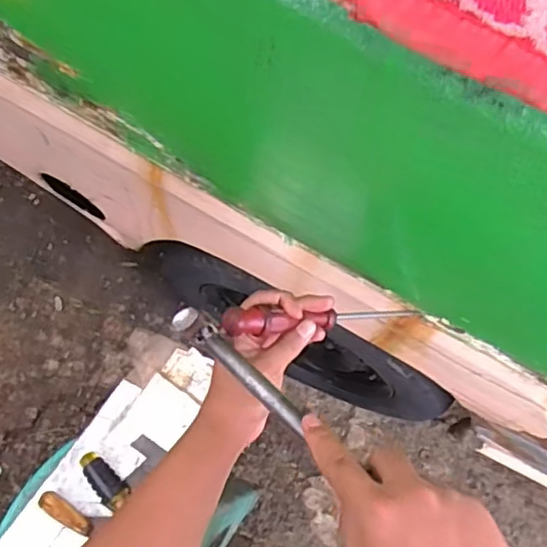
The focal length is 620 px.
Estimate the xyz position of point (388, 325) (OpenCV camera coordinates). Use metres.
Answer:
(0.124, 0.056, 0.666)

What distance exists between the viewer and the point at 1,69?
60.7 cm

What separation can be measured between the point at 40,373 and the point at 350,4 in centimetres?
116.4

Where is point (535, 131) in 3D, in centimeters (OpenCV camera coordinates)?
(14.1, -7.7, 33.3)

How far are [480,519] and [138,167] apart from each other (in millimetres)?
484

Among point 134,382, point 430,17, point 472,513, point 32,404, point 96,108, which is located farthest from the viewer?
point 32,404

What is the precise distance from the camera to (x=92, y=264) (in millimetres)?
1351

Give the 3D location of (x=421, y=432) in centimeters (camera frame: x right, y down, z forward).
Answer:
(31.8, 34.1, 132.2)

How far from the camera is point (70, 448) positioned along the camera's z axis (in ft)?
2.736

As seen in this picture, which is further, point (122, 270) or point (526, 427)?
point (122, 270)

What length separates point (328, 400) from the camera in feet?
4.377

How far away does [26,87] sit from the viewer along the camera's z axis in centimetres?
61.7

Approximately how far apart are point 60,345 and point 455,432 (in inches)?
31.87

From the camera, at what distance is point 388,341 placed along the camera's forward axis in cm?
71.2

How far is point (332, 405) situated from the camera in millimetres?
1334

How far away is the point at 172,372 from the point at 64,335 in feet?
1.778

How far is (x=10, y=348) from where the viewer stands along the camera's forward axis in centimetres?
127.7

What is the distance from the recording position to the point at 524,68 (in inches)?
11.07

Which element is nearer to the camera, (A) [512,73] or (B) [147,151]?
(A) [512,73]

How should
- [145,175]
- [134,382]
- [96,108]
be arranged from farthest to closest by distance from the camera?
[134,382], [145,175], [96,108]

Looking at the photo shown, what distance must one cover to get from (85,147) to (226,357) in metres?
0.370

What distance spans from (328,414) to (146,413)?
0.560 meters

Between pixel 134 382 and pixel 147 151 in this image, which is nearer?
pixel 147 151
